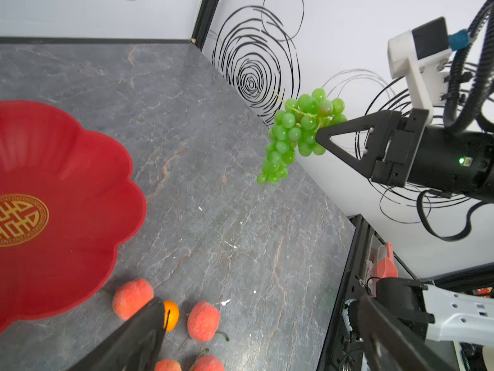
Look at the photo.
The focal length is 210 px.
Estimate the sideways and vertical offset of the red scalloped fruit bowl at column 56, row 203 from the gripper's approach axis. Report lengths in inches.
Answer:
left 10, down 2
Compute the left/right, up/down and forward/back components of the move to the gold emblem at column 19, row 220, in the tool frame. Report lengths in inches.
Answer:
left 11, down 2, forward 5
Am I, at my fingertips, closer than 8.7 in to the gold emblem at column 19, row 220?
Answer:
no
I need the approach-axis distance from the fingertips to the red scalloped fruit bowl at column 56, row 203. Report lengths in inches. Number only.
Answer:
7
